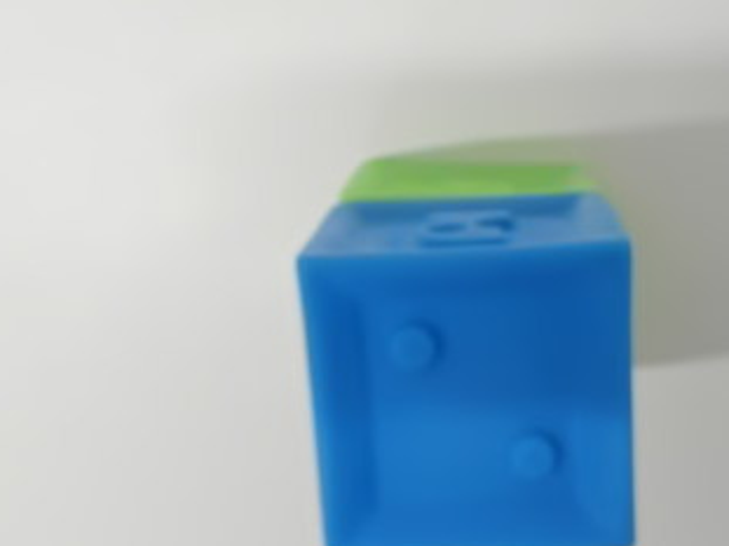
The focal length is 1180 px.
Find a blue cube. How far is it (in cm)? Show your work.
Position in the image: (467, 319)
Edges: (311, 379), (630, 369)
Size in pixels = √((630 − 311)² + (379 − 369)²) = 319 px
Real size ≈ 5.2 cm
Depth = focal length × real size ÷ size in pixels = 1180 × 5.2 ÷ 319 = 19.2 cm
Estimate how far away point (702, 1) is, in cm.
27.3
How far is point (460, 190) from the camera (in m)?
0.258
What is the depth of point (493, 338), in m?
0.192
